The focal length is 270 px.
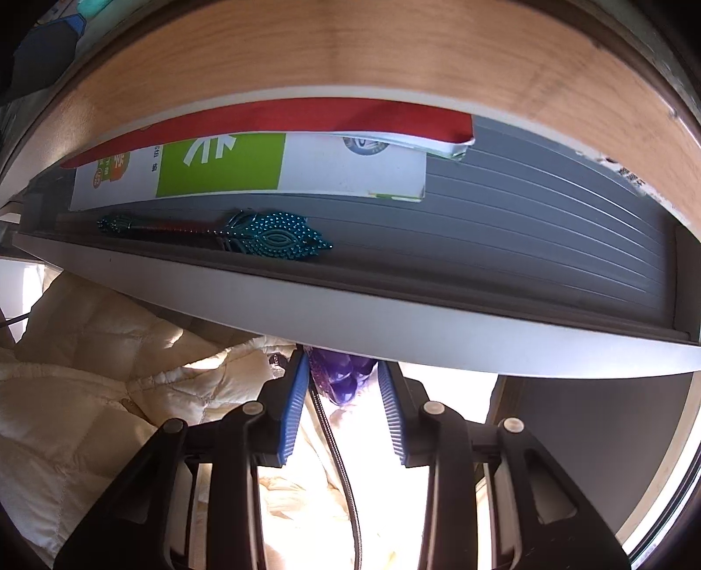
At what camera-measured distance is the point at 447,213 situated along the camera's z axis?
0.316 ft

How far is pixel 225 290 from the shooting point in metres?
0.077

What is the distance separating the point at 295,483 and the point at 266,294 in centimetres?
8.9

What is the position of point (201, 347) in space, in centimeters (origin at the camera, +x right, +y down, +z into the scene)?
(-6.6, 2.9, 11.0)

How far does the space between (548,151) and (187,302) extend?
159 mm

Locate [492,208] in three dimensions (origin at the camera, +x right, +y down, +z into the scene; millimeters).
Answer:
(59, -30, 93)

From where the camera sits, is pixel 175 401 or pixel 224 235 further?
pixel 224 235

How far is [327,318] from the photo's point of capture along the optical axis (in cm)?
7.1

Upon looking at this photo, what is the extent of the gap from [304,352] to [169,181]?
0.358ft

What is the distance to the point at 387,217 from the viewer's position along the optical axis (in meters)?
0.101

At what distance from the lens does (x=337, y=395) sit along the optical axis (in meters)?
0.106

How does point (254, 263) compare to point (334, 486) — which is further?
point (334, 486)

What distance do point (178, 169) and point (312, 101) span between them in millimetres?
76

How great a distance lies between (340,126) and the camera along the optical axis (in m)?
0.079

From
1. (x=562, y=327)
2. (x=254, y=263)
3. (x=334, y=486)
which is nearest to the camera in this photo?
(x=562, y=327)

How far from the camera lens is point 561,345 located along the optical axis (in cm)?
5.8

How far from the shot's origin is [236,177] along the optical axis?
10.3 cm
